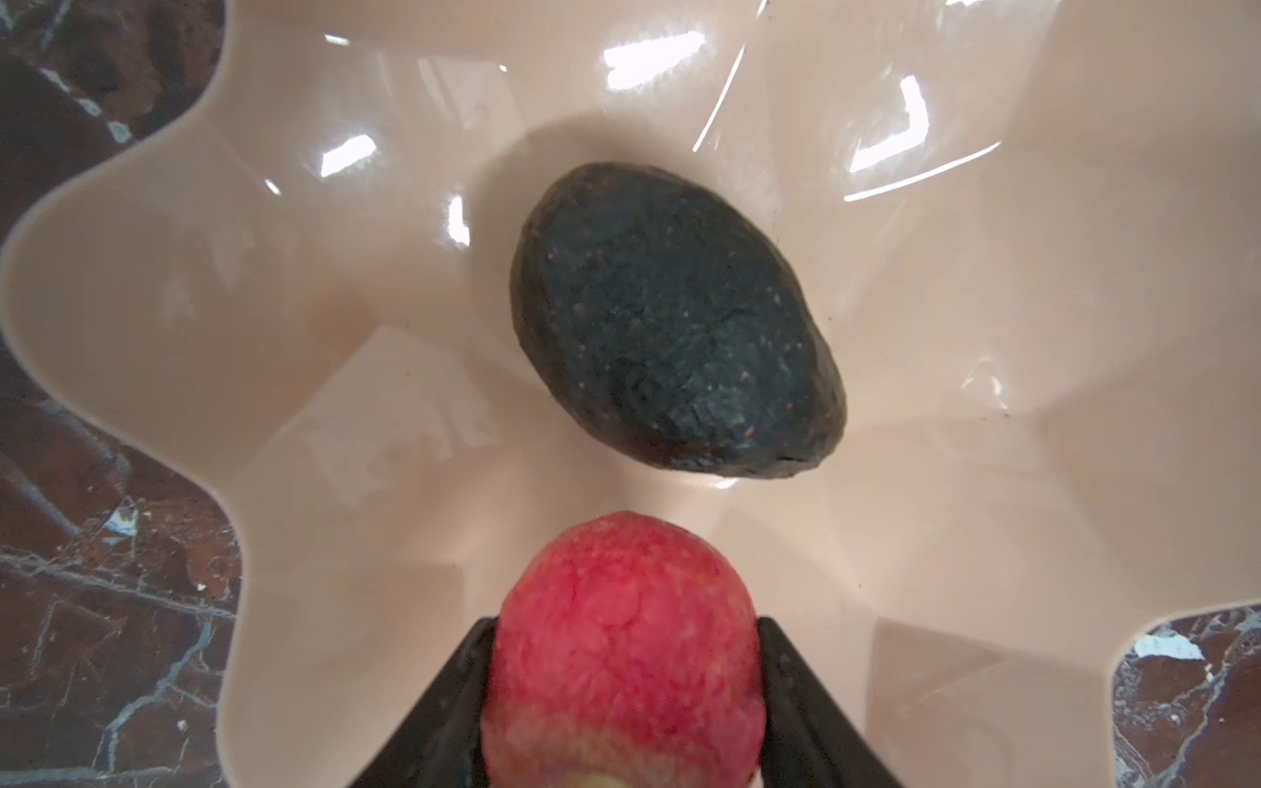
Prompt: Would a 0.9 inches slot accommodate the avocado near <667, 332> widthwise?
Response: no

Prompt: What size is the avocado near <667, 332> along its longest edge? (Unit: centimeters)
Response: around 8.4 centimeters

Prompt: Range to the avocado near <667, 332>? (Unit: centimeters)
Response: around 8.5 centimeters

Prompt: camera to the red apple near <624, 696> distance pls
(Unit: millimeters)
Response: around 70 millimeters

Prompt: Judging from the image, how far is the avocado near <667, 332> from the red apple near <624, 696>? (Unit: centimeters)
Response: around 5.8 centimeters

